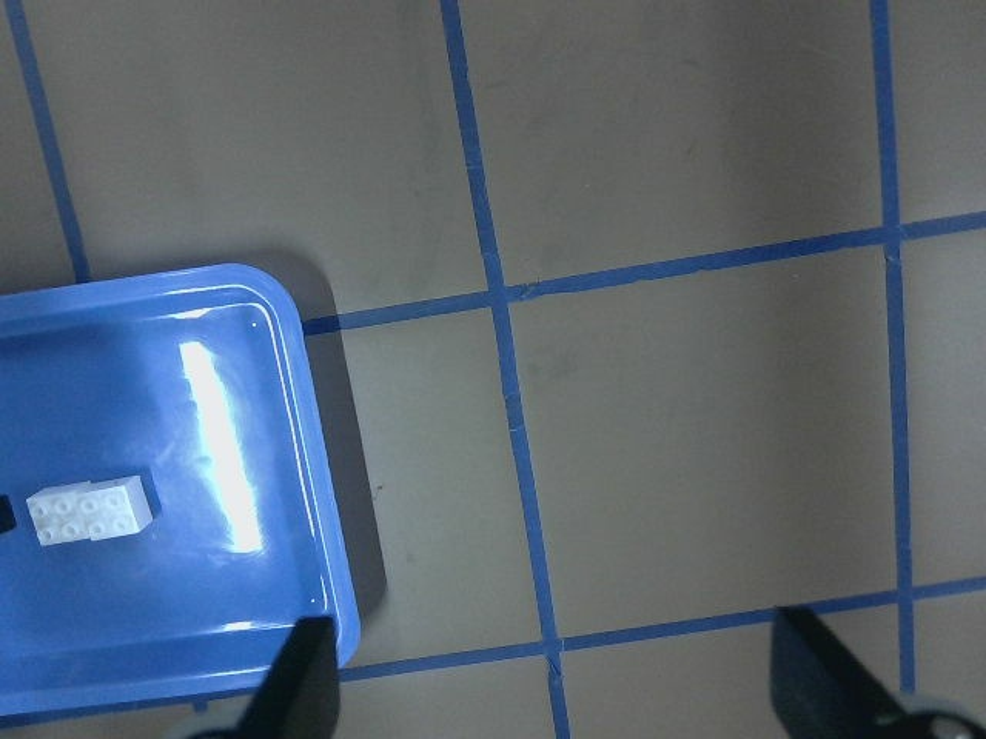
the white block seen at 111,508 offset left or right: 10 inches to the left
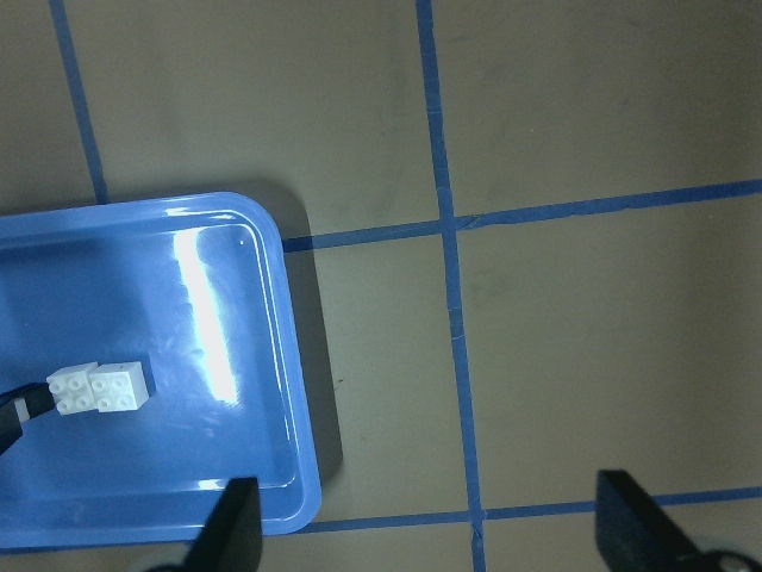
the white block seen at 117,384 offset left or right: 8 inches to the left
